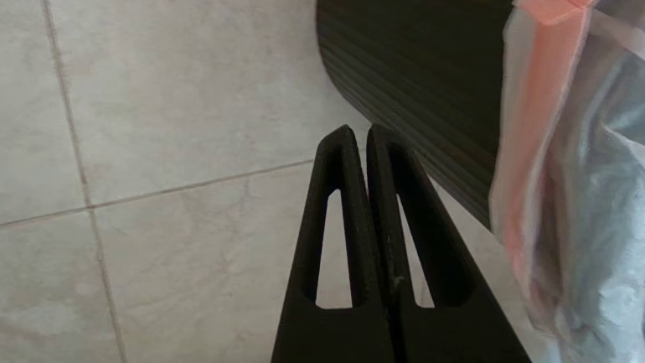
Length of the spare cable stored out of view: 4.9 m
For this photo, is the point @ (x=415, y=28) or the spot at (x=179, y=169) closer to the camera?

The point @ (x=415, y=28).

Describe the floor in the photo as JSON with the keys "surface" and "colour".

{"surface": "tiles", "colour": "beige"}

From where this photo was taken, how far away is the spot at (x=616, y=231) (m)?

0.166 m.

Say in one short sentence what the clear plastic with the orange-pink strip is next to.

It is next to the dark, ridged object.

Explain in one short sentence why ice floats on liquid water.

Ice floats because it is less dense than liquid water.

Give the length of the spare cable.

4.9 m

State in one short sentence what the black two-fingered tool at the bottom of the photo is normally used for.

It is normally used for gripping and picking up objects.

